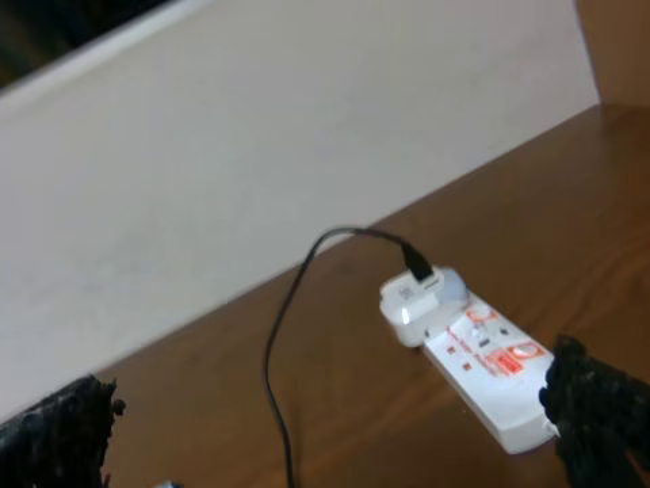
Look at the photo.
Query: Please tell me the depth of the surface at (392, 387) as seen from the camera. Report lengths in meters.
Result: It's about 0.36 meters away.
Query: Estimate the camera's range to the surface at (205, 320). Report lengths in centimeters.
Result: I'd estimate 60 centimeters.
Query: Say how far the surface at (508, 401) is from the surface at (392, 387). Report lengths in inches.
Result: 4 inches
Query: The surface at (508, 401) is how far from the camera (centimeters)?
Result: The camera is 28 centimeters from the surface at (508, 401).
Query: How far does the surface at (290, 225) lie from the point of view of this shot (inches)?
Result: About 25 inches.
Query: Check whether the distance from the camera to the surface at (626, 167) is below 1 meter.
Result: Yes
